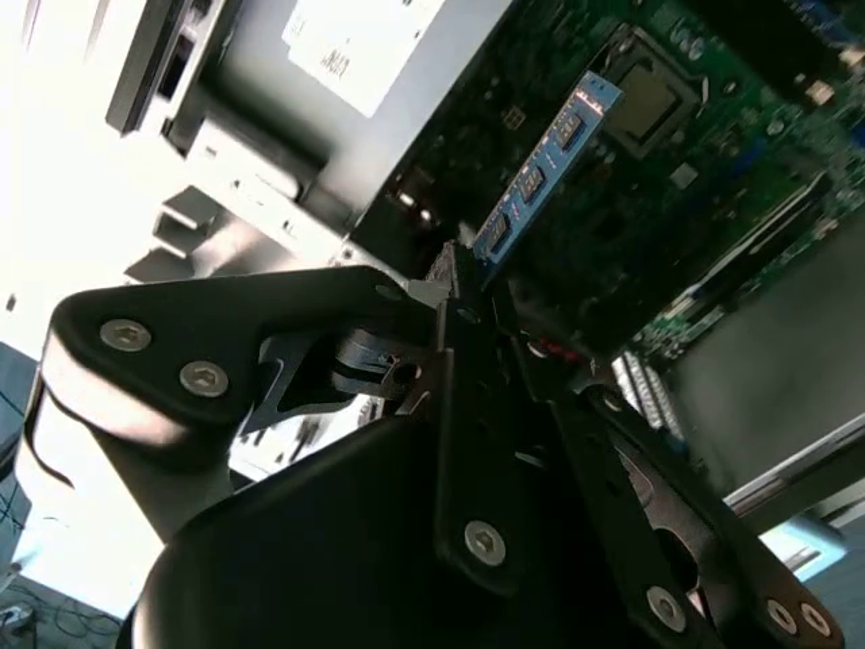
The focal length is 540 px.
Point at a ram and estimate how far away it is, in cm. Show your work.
Pixel: (544, 165)
Edges: (480, 258), (605, 80)
Size in the image = sqrt((605 - 480)^2 + (258 - 80)^2) = 218 px
Actual size: about 5.8 cm
Distance from the camera = focal length * actual size / size in the image = 540 * 5.8 / 218 = 14.4 cm
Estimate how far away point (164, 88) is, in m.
0.201
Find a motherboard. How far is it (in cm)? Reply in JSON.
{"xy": [703, 162], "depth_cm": 33.5}
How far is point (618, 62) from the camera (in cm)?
30.9
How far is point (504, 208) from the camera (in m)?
0.159
